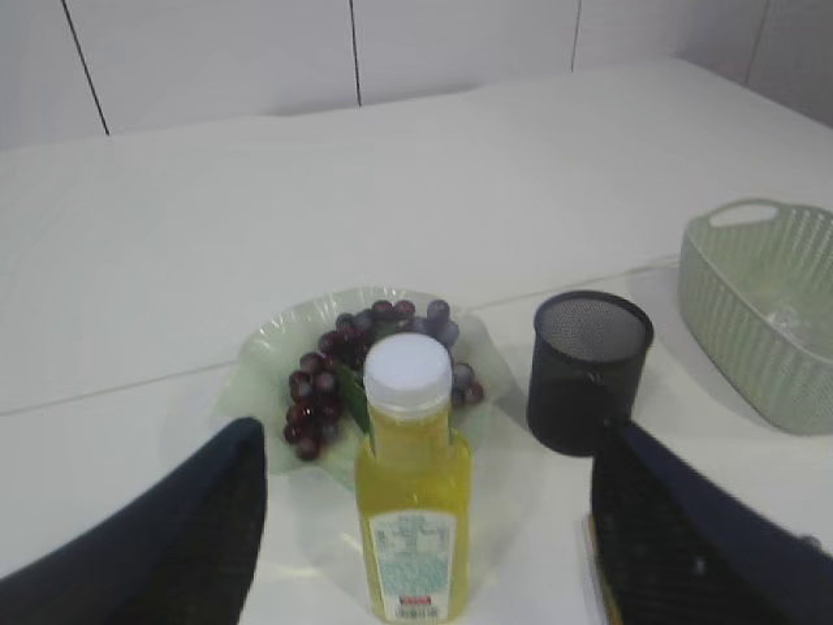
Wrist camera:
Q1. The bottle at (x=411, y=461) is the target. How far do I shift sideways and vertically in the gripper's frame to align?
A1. Move 0.6cm to the left and 11.0cm down.

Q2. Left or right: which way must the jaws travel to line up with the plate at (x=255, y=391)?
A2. My answer: left.

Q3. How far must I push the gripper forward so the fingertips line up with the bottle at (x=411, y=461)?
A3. Still 15.2cm.

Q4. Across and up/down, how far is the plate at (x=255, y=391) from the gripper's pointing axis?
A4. Go 13.2cm to the left and 18.2cm down.

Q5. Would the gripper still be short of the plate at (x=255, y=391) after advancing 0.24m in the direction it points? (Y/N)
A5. Y.

